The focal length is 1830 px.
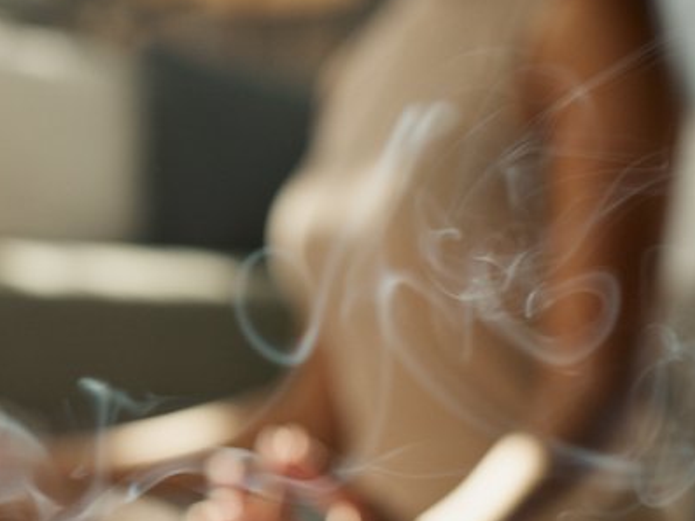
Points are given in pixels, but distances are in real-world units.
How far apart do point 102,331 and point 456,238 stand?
113cm

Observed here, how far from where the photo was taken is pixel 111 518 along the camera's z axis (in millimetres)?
1090

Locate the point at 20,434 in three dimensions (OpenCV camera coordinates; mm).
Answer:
(-199, 107, 1103)

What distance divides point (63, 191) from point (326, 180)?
1440 millimetres

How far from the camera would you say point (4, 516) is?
1.08m

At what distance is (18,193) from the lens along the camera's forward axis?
223cm

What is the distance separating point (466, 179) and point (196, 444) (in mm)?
312

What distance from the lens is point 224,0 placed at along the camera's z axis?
4069 millimetres

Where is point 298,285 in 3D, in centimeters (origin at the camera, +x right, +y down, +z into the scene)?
(-3, 1, 103)

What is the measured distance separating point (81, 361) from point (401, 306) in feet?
3.32

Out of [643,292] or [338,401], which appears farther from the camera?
[338,401]

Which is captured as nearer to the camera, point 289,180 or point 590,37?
point 590,37

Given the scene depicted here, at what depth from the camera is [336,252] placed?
0.87 m

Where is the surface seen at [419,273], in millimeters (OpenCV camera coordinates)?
(28, 5, 752)

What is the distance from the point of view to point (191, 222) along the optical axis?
8.10ft

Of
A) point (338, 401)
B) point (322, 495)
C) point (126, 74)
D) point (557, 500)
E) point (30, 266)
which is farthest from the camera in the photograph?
point (126, 74)

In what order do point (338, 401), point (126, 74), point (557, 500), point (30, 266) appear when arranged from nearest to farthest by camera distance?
point (557, 500) < point (338, 401) < point (30, 266) < point (126, 74)

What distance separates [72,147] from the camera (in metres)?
2.34

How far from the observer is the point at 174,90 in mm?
2542

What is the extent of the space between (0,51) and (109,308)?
661 millimetres

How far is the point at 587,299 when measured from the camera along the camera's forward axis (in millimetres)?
820

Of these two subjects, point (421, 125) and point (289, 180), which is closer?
point (421, 125)

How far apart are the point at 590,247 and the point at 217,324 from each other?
46.3 inches
